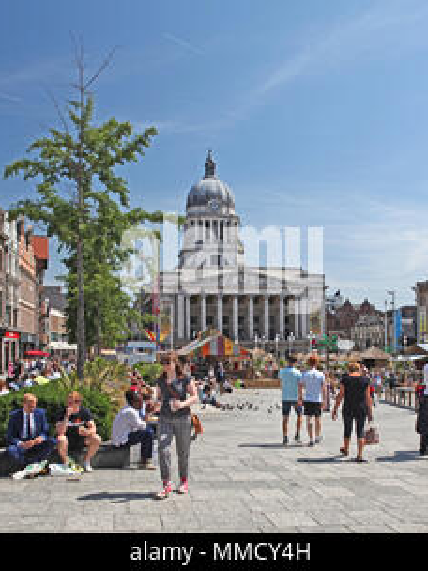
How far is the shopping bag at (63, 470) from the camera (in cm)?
1088.3
